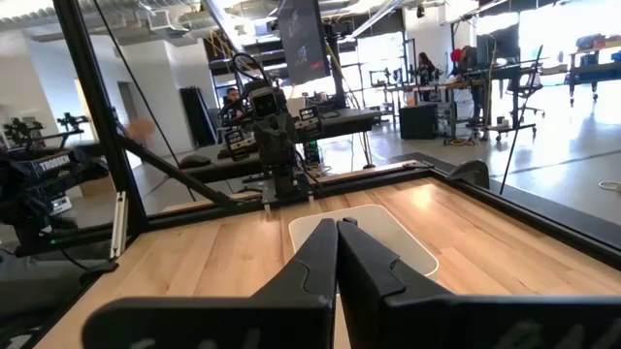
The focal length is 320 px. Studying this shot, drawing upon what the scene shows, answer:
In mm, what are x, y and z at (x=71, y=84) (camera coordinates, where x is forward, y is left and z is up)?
(4627, 3531, 1365)

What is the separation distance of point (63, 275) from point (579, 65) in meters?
5.848

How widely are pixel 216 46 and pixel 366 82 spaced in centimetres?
246.5

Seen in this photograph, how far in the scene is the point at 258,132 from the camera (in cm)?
57.9

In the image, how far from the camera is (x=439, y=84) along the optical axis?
451.6cm

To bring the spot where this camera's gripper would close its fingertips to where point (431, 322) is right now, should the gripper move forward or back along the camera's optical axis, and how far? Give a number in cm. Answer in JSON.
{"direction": "back", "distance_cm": 6.8}

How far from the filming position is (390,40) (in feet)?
16.551

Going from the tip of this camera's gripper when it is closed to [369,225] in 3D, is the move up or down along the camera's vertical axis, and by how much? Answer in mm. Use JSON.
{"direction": "down", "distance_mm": 49}

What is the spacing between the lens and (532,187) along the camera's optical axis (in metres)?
2.550

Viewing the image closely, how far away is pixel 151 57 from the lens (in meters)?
4.801

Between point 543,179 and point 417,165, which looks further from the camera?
point 543,179

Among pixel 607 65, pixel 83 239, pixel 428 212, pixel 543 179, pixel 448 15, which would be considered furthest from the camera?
pixel 448 15

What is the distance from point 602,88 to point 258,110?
640.3 cm

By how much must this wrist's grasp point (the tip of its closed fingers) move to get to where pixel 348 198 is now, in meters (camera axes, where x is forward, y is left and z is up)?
(0.622, -0.082, -0.032)

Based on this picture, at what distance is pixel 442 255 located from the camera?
448mm

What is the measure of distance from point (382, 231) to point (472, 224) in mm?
198

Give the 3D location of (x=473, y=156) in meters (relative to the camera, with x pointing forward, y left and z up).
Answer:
(3.587, -1.892, 0.230)

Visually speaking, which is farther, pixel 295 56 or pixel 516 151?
pixel 516 151

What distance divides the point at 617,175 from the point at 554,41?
2759mm

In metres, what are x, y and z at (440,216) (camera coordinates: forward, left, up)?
(0.569, -0.238, -0.073)

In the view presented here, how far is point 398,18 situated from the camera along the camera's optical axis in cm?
500.2

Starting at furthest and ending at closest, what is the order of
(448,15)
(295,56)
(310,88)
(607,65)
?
(448,15)
(607,65)
(310,88)
(295,56)

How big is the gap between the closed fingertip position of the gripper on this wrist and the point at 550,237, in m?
0.485

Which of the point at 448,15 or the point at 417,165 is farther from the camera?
the point at 448,15

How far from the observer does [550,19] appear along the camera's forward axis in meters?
4.256

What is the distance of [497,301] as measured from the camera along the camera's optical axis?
36 millimetres

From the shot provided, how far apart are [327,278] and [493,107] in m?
5.068
